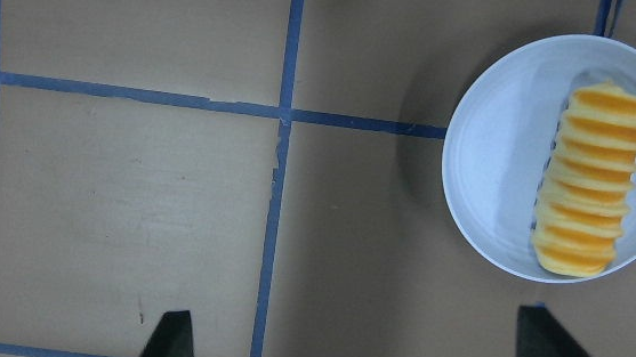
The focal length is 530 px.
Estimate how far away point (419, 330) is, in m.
0.467
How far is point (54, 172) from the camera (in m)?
0.442
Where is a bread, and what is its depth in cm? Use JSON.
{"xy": [586, 195], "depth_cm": 40.1}
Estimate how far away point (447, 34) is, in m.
0.427
